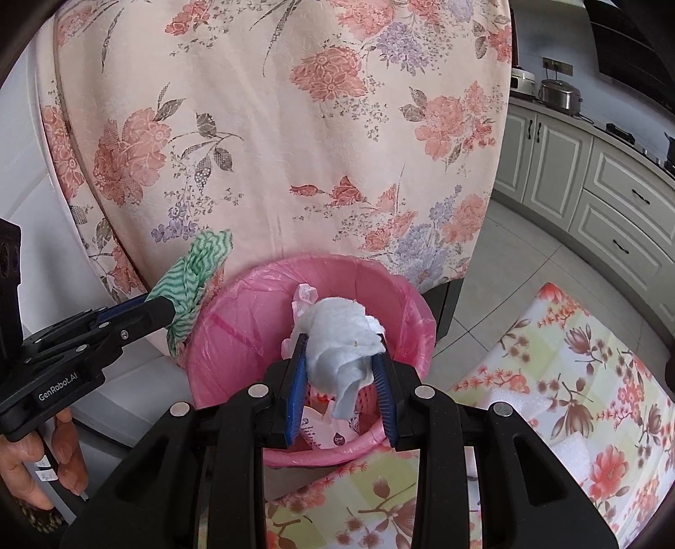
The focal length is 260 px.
Q: Find the depth of the crumpled white tissue seen at (342,338).
A: 103 millimeters.
Q: Can you tell how far the point at (265,216) is from the camera?
A: 313 millimeters.
Q: Please report the distance between the lens and the point at (235,130).
A: 232 millimeters.
Q: Where along the depth axis is the point at (248,230), counting from the camera?
A: 313 millimeters.
Q: How far off is the crumpled white tissue seen at (342,338) from the point at (248,230)?
A: 255 millimeters.
Q: Tell me the distance between the camera and the point at (127,255).
A: 235 millimeters.
